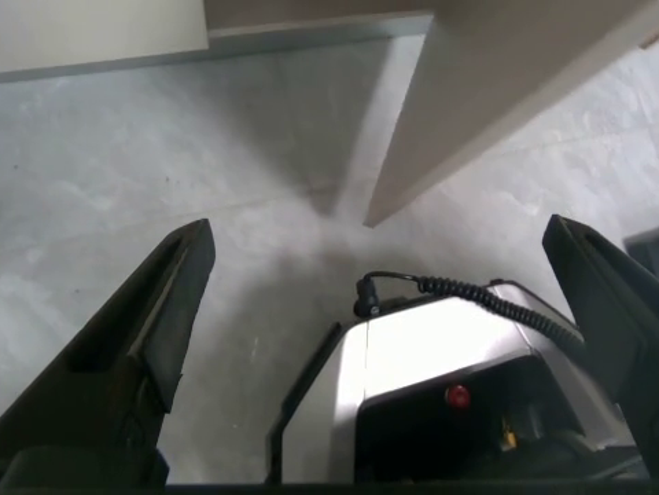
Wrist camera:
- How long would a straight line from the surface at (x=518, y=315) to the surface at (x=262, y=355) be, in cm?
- 40.8 cm
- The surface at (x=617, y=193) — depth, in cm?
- 93.8 cm
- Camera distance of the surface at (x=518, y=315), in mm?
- 563 mm
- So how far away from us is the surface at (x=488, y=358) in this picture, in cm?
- 55.3 cm
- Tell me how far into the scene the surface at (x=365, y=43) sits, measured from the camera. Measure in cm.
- 87.0 cm
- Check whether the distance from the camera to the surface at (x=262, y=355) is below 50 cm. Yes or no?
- No
